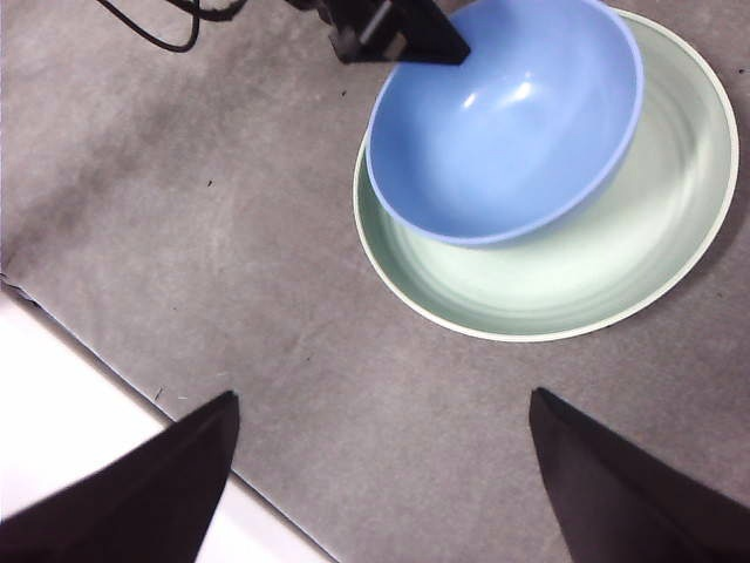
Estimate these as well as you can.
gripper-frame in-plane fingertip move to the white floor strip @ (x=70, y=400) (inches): left 9, then down 6
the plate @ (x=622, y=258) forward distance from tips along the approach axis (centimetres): 16
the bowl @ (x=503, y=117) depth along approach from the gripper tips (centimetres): 22
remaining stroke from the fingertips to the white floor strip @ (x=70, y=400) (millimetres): 224
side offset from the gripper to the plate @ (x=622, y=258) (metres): right 0.12
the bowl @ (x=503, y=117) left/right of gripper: right
